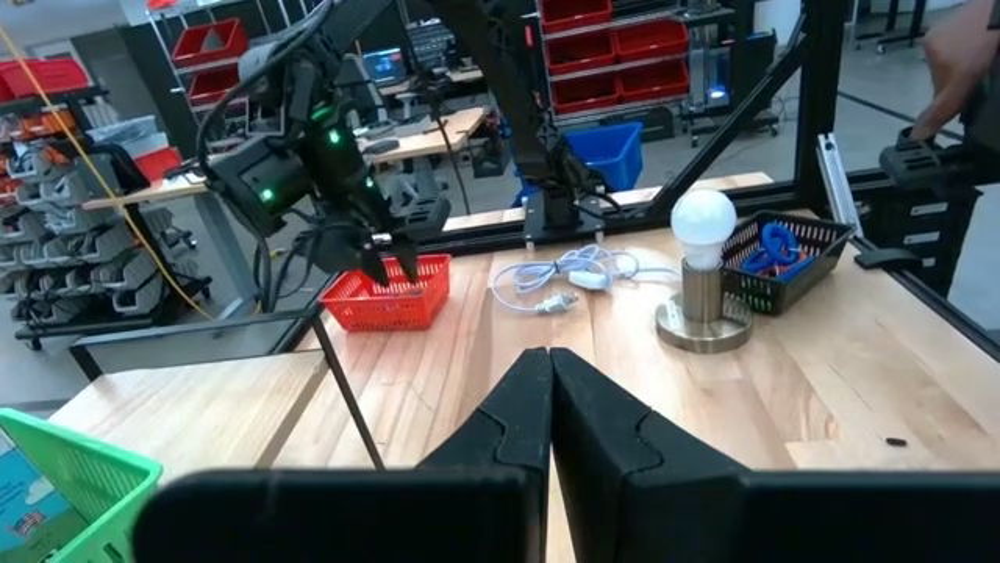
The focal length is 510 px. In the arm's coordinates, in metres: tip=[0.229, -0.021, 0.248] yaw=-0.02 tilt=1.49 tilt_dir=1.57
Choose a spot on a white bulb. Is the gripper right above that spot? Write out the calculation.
White bulb: pixel (703, 221)
Going straight down, the gripper lands: below the picture
Offset right in the picture ~ 0.155 m
Offset up in the picture ~ 0.363 m
Picture right, in the arm's axes = (cos(yaw), sin(yaw)) = (cos(-0.02), sin(-0.02)) = (1.000, -0.020)
Picture up, in the arm's axes = (-sin(yaw), cos(yaw)) = (0.020, 1.000)
Move = offset right * picture right + offset up * picture up = 0.155 * (1.000, -0.020) + 0.363 * (0.020, 1.000) = (0.162, 0.360) m
Goal = tip + move = (0.229, -0.021) + (0.162, 0.360) = (0.391, 0.339) m
Length of the move = sqrt(0.162**2 + 0.360**2) = 0.395 m
Lined up (within 0.02 m)? 0.395 >= 0.02, so no
